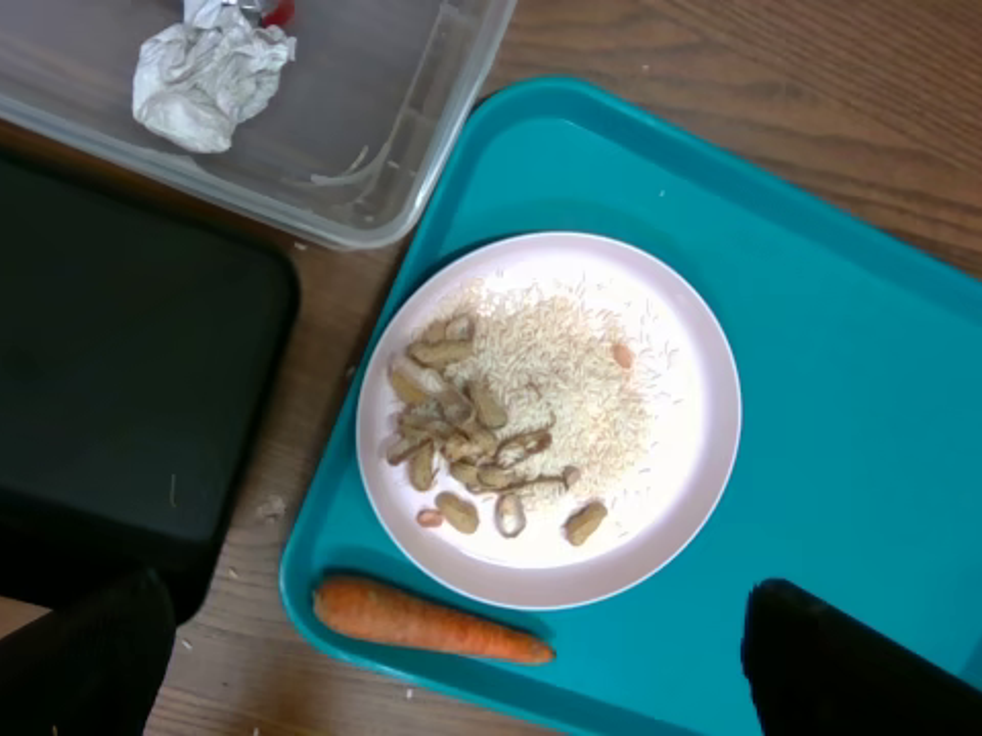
jaw tip to the white plate seen at 537,575 distance (cm) ... 26.0
the teal tray seen at 919,491 from gripper fingertips (cm) ... 37.5
